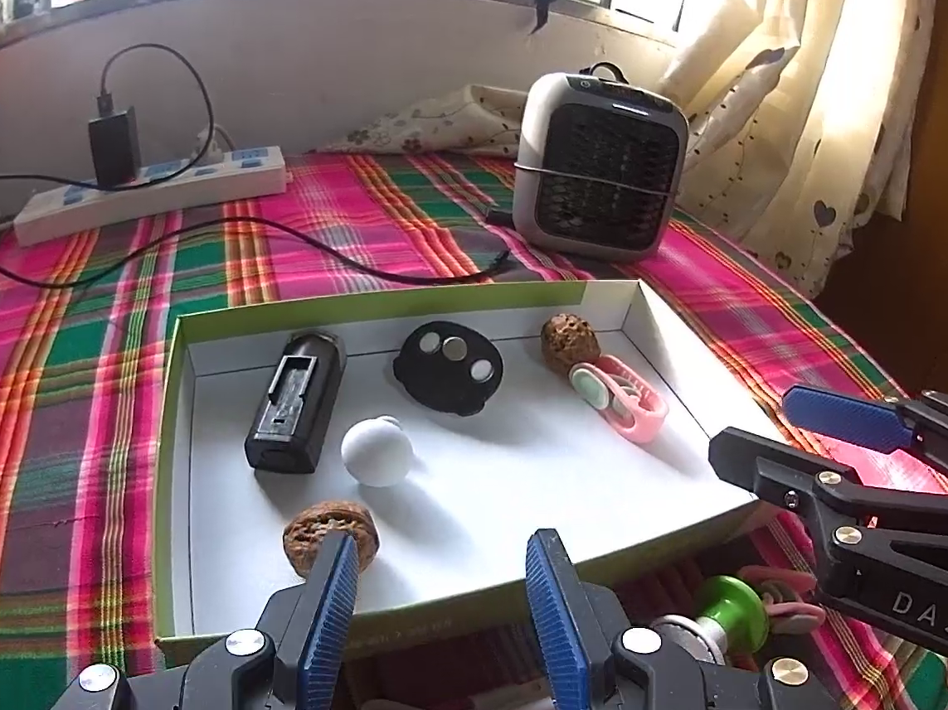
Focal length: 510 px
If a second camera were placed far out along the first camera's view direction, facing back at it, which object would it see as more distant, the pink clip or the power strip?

the pink clip

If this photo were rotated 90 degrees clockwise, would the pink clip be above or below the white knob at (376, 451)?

below

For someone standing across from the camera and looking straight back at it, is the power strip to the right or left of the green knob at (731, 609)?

right

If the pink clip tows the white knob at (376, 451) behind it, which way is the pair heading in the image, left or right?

right

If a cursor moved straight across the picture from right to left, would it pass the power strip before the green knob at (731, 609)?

no

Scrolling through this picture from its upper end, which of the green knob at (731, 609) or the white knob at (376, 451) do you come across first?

the white knob

